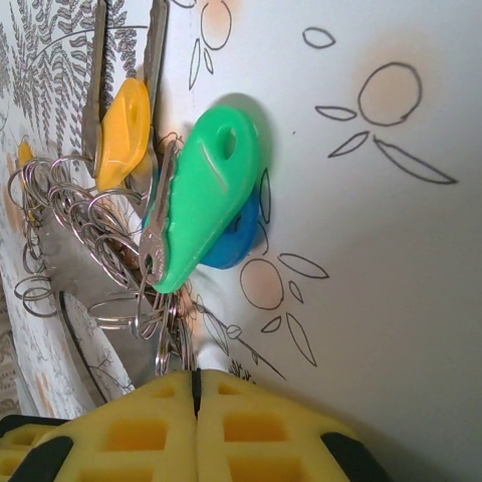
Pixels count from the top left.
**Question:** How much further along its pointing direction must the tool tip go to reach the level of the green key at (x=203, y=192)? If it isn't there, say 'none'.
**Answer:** 0.007 meters

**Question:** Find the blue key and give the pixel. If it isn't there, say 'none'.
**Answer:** (x=239, y=245)

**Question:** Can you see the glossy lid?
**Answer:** Nope

